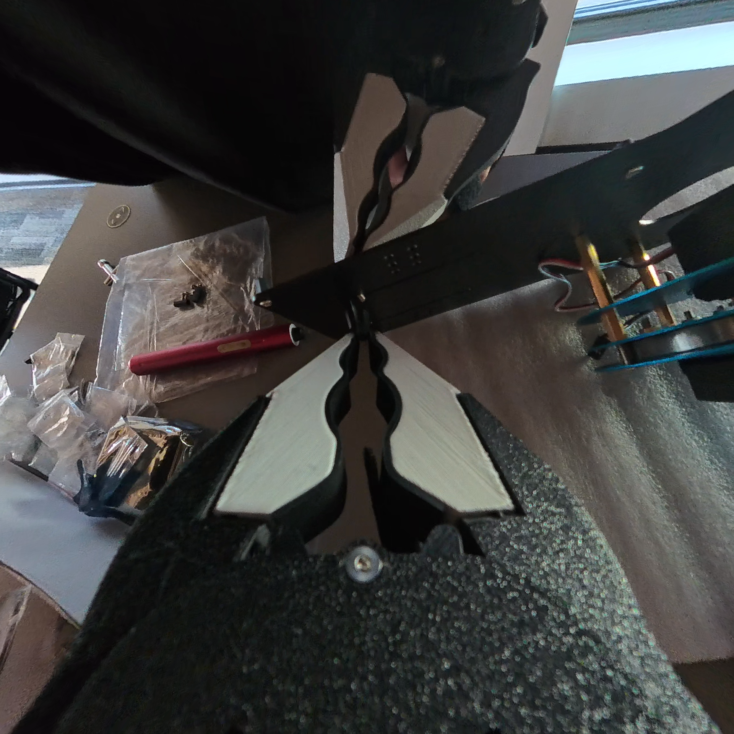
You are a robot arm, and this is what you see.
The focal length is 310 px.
Is the spot at [147, 228] less than 240 millimetres from the camera?
no

Depth difference? the spot at [109, 99] vs. the spot at [699, 150]. Answer in mm. Tell me briefly.
I'd say 54 millimetres.

Work out how far the spot at [427, 314] is from the camera's viewpoint. Answer in mm. Tell me briefly.
Depth: 222 millimetres.

